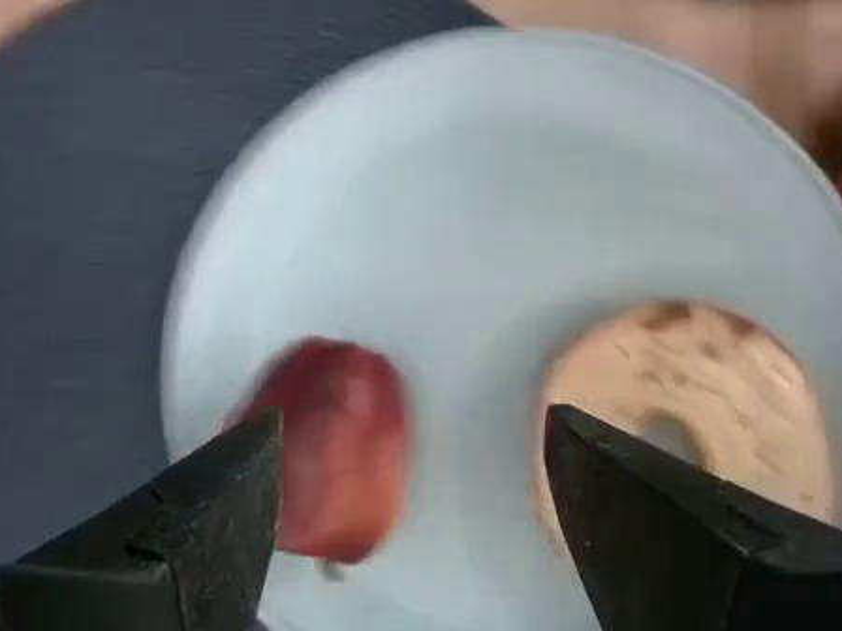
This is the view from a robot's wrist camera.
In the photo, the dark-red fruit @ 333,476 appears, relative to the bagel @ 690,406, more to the left.
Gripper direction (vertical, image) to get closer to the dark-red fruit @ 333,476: down.
